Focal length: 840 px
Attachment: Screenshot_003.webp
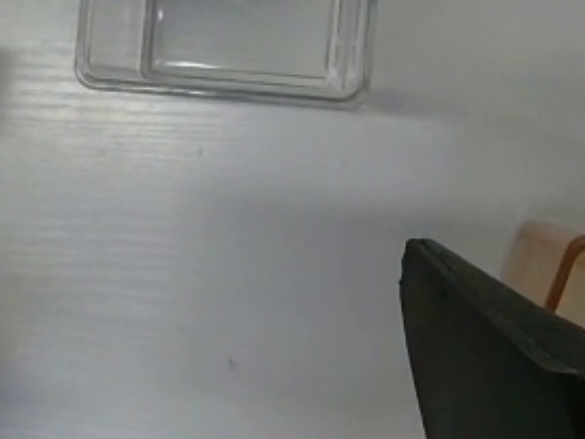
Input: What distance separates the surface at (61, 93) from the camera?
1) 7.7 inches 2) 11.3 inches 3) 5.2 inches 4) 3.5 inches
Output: 2
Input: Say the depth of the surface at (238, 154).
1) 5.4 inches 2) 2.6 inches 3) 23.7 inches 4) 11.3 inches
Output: 4
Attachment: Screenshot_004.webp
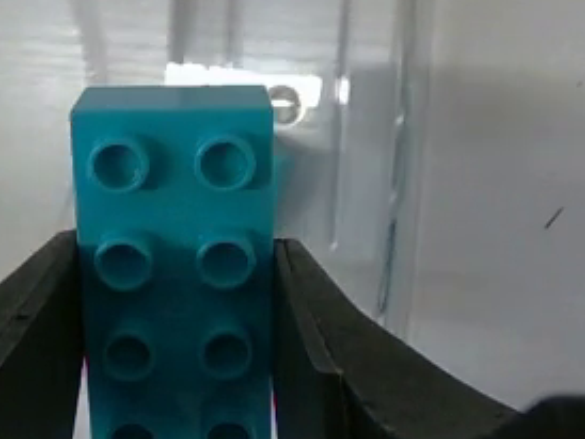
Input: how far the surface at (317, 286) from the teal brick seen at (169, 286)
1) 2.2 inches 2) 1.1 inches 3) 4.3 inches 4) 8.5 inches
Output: 2
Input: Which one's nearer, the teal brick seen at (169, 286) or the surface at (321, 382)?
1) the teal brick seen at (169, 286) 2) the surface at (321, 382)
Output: 2
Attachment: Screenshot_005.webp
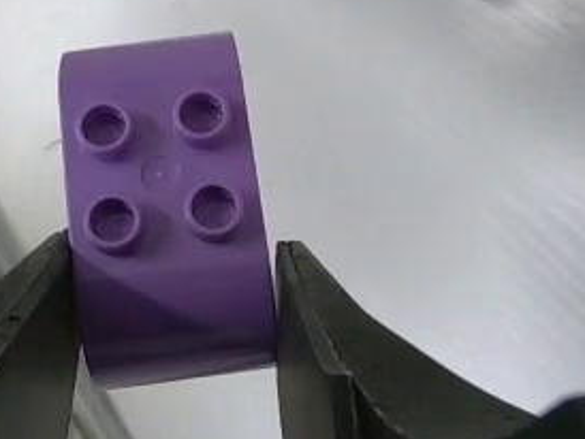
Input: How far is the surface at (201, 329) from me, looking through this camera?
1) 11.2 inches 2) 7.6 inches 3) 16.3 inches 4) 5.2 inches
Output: 4
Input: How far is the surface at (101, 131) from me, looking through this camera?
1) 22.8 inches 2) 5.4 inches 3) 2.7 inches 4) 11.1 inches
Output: 2
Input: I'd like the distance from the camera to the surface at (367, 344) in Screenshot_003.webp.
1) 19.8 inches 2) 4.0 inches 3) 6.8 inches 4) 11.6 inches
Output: 4
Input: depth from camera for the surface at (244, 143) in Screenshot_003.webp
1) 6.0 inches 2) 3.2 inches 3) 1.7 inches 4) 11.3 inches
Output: 4
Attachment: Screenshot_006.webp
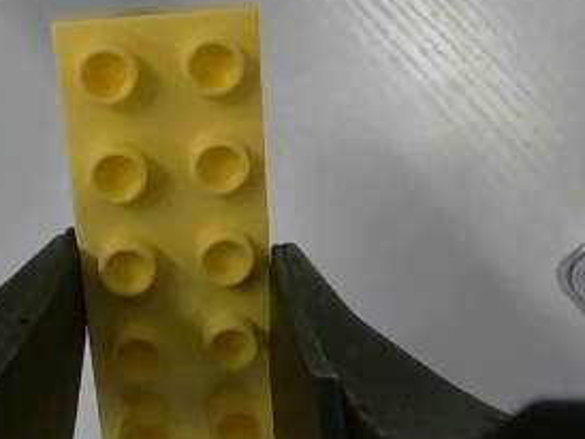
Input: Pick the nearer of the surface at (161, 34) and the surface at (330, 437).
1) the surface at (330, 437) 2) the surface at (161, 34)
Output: 1
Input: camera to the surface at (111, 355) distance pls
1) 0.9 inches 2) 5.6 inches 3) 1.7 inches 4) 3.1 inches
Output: 2
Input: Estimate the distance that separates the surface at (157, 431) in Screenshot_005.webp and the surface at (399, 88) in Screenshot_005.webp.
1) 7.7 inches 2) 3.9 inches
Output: 1
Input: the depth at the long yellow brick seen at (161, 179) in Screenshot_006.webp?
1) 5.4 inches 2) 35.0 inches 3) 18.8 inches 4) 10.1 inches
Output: 1
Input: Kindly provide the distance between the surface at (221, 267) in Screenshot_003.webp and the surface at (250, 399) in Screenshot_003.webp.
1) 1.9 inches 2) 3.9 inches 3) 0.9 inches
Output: 1
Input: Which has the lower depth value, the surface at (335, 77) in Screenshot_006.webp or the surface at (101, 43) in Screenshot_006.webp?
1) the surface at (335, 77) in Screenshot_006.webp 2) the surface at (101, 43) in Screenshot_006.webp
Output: 2
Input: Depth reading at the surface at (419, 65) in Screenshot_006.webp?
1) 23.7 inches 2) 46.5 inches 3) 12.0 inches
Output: 3
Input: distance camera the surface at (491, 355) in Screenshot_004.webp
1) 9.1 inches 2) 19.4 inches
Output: 1
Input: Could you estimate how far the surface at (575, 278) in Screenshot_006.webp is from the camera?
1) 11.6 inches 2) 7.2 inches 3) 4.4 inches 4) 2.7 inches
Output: 1
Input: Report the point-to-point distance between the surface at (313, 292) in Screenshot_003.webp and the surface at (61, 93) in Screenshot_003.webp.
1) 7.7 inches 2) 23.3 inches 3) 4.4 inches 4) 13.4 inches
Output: 3
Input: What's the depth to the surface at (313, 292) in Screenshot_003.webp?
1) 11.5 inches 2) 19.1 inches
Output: 1
